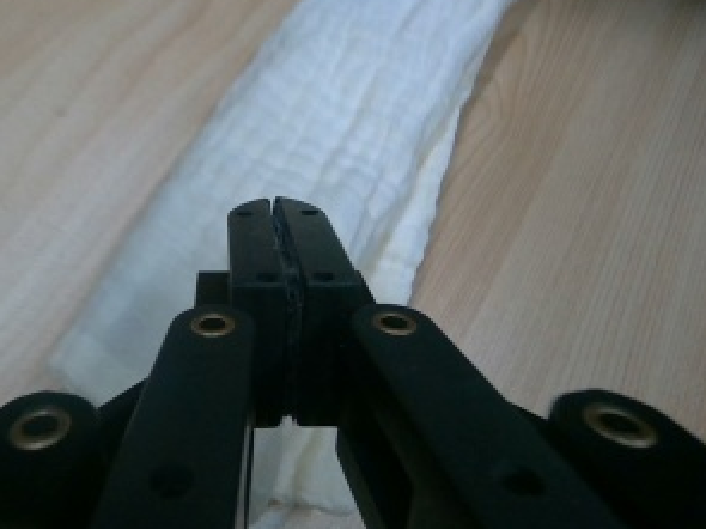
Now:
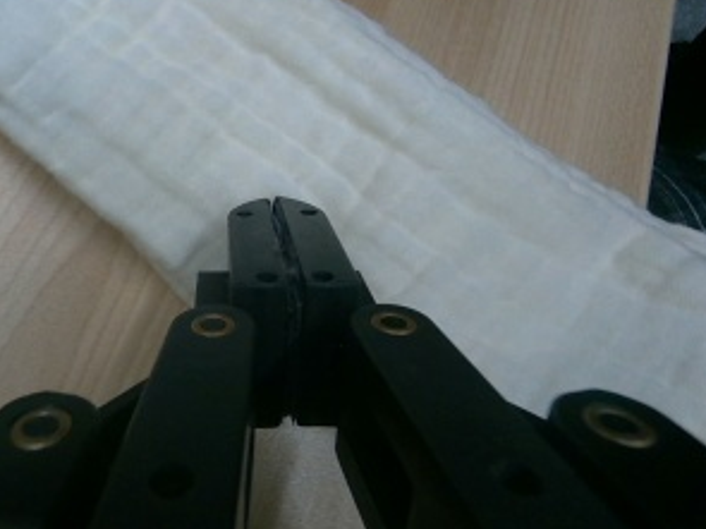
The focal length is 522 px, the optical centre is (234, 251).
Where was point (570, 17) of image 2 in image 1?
[677, 213]
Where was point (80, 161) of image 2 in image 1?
hidden
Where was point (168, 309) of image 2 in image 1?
hidden
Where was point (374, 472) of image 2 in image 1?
on the gripper
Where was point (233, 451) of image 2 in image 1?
on the gripper
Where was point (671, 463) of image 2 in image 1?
on the gripper
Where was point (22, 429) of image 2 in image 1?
on the gripper
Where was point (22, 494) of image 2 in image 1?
on the gripper
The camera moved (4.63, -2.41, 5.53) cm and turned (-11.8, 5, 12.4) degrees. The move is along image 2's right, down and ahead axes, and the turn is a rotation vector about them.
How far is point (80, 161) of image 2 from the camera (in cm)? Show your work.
In image 1: hidden, so can't triangulate
Depth ≈ 11.3 cm
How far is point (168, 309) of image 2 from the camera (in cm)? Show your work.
In image 1: hidden, so can't triangulate
Depth ≈ 10.8 cm
